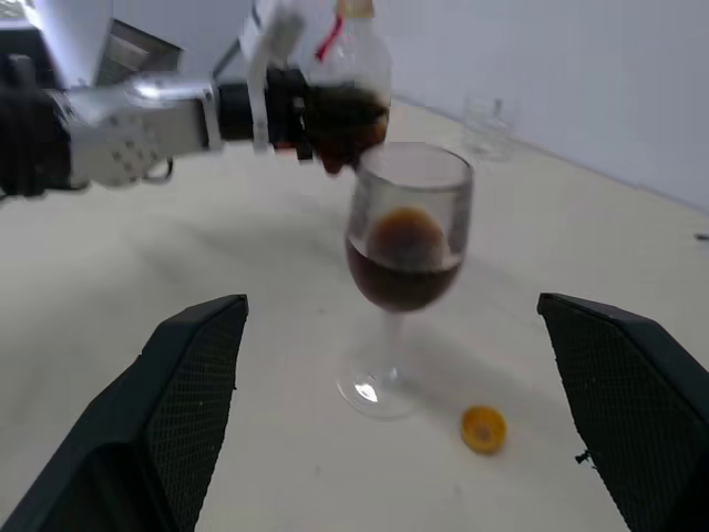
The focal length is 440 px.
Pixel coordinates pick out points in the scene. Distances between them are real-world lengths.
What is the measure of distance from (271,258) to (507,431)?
256mm

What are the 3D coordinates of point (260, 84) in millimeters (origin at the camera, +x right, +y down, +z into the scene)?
(-65, -137, 332)

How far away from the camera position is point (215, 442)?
0.08 m

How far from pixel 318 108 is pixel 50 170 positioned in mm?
195

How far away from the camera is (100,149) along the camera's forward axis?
1.008ft

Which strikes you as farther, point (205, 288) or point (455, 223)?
point (205, 288)

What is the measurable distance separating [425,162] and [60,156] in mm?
244

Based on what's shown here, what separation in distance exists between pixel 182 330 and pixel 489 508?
0.26 m

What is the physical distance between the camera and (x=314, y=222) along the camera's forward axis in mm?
483

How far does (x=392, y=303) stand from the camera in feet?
0.77

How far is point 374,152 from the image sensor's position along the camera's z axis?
231 mm

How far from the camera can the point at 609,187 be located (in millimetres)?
617

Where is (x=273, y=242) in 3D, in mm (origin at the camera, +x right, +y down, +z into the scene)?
(-75, -23, 451)

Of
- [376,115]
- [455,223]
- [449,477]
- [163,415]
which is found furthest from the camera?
[376,115]

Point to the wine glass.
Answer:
(401, 267)

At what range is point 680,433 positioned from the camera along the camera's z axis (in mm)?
62

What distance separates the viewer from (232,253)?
432 mm

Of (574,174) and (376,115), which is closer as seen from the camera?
(376,115)
